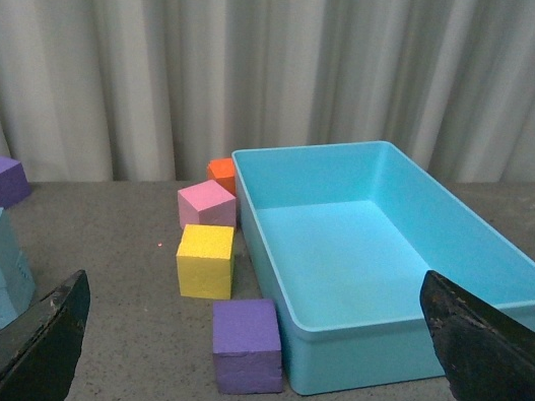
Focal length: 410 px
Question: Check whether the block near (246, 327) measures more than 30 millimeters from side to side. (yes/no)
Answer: Yes.

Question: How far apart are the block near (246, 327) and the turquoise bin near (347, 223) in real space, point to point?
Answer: It comes to 29.3 centimeters.

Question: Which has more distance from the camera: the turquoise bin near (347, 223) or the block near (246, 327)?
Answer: The turquoise bin.

